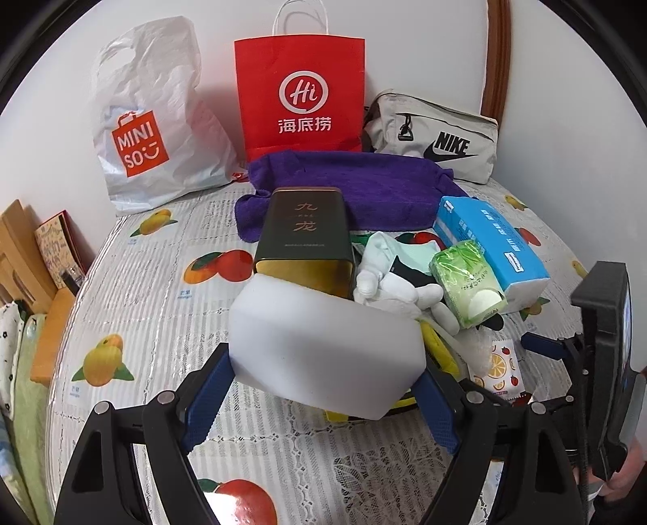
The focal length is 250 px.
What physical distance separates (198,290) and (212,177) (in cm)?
23.1

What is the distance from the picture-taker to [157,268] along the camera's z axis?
0.855ft

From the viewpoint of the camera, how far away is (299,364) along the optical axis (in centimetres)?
9.6

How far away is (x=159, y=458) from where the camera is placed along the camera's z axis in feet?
0.139

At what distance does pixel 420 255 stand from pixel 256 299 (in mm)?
213

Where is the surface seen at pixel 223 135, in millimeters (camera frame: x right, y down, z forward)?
(-170, -257, 360)

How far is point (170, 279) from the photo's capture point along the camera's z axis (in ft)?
0.817

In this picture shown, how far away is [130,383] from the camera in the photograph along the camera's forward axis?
0.160m

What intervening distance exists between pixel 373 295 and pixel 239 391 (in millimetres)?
130

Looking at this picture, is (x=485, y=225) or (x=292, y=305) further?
(x=485, y=225)

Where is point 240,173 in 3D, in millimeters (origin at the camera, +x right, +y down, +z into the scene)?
(-149, -202, 424)

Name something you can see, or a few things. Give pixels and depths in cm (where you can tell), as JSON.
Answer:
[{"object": "white sponge block", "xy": [323, 351], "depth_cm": 9.0}, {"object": "upright brown wooden post", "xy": [496, 53]}]

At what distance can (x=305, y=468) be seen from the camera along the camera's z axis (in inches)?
5.21

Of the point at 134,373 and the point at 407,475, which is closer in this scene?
the point at 407,475

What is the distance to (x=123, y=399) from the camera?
149 millimetres

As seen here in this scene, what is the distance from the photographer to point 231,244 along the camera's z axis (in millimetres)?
290

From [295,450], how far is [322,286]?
0.131 metres
